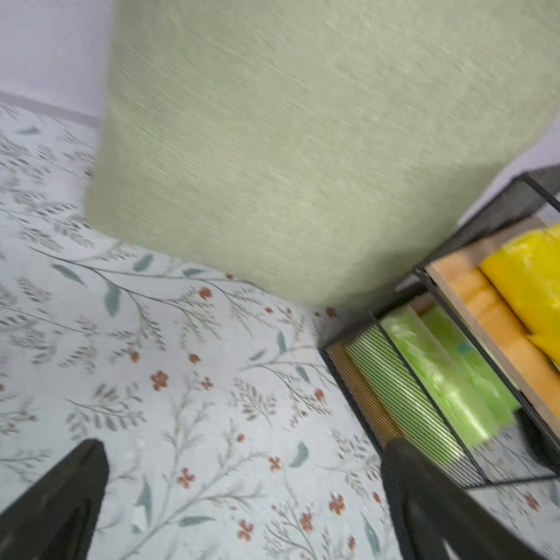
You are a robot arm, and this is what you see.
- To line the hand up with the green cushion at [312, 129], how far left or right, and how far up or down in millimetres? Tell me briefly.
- Translate 42 millimeters right and 76 millimeters up.
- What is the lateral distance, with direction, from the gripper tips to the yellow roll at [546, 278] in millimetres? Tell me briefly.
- That's 216 millimeters right.
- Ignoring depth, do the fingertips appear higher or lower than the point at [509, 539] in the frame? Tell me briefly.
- In the frame, the fingertips appear higher than the point at [509, 539].
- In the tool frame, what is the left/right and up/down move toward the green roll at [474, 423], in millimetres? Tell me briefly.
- Go 226 millimeters right and 178 millimeters down.
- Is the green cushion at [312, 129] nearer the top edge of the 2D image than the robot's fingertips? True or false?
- True.
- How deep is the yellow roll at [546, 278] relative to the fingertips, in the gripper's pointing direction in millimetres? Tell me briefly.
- Roughly 142 millimeters ahead of the tips.
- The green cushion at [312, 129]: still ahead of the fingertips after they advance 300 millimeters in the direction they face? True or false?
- False
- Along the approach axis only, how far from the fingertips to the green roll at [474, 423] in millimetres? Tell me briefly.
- 158 millimeters forward.
